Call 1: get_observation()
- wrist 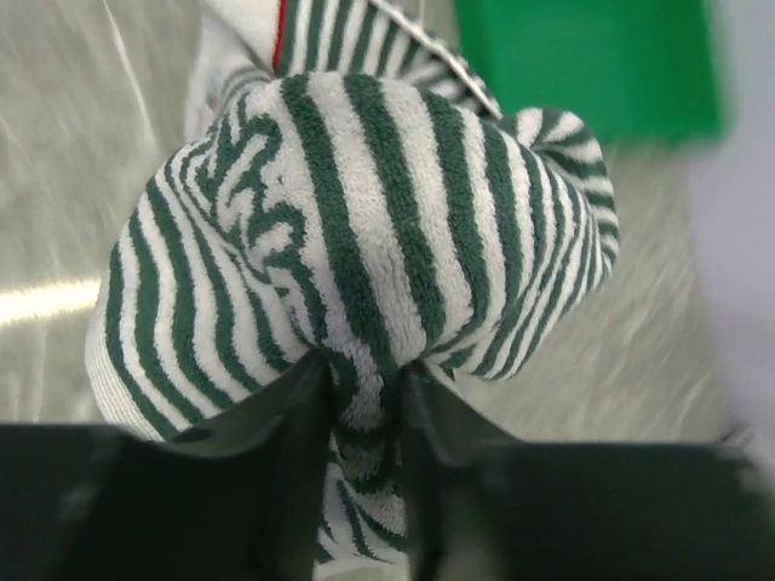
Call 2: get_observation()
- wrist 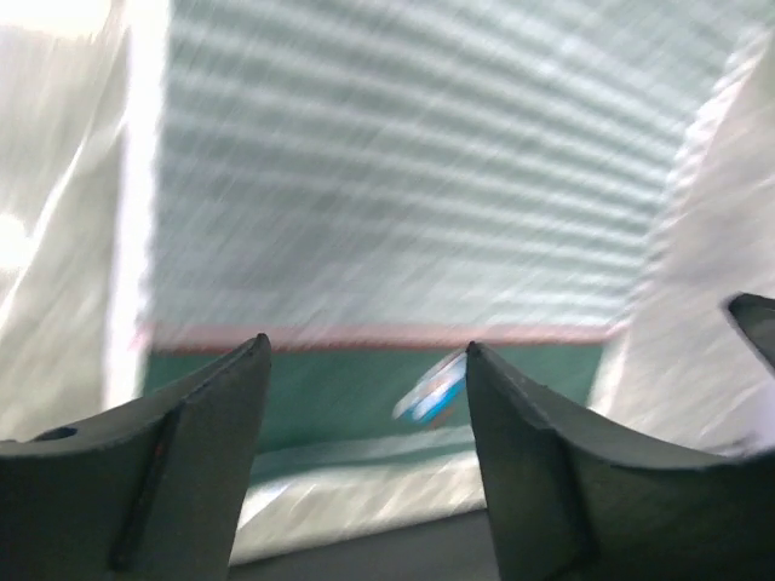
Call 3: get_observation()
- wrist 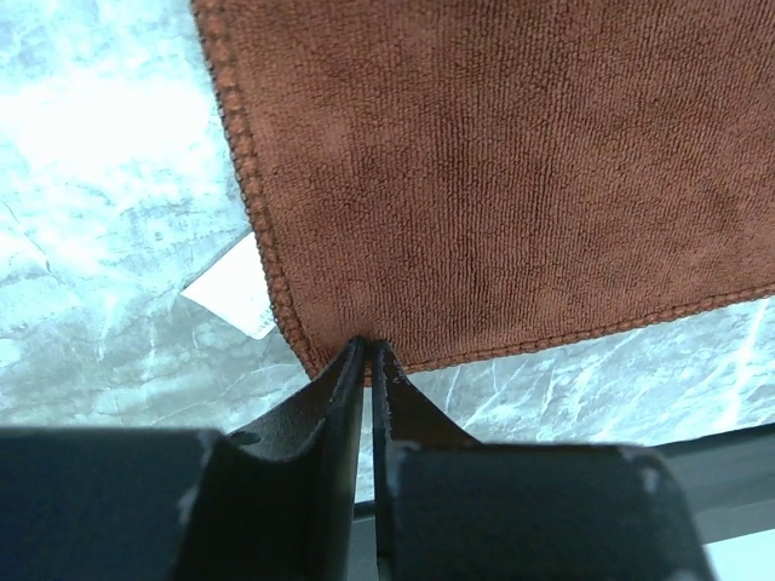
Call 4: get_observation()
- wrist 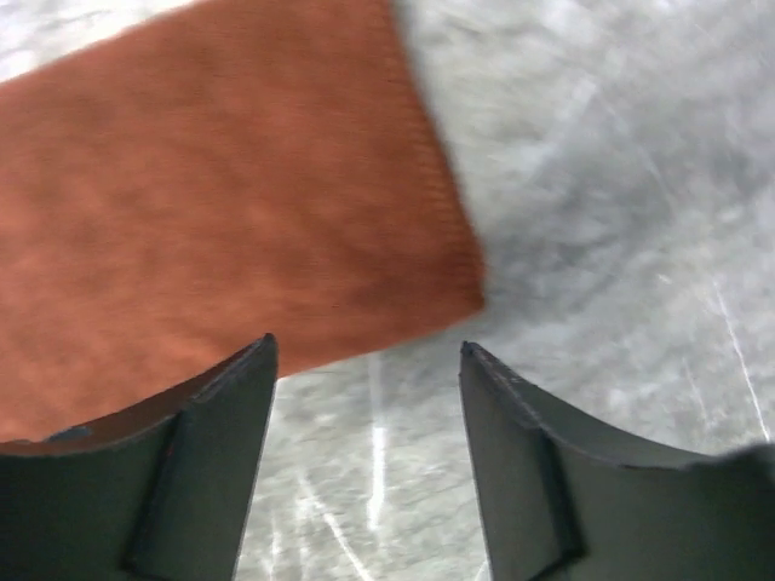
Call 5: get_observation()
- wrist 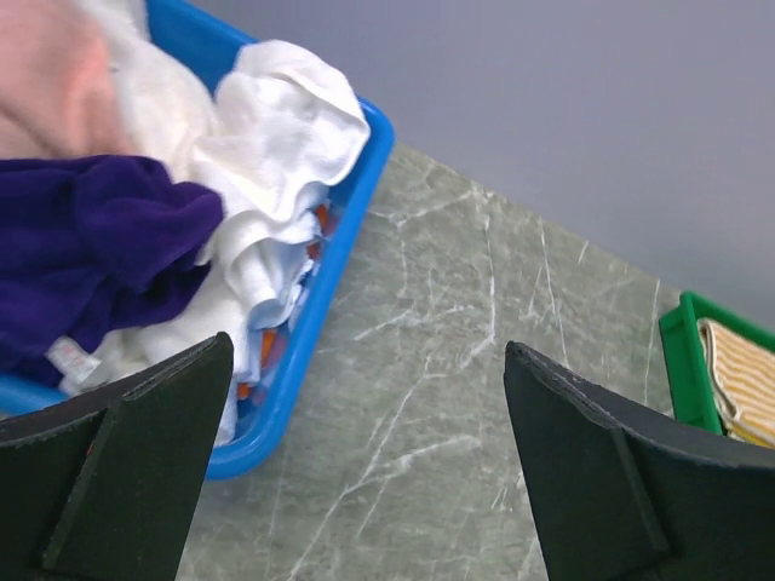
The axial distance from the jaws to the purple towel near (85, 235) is 111 mm.
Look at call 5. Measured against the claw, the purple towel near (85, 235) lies left.
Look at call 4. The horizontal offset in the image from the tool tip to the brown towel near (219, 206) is 60 mm left.
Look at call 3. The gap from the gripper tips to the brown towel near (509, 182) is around 65 mm.
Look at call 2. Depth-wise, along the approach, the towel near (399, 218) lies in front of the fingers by 111 mm.
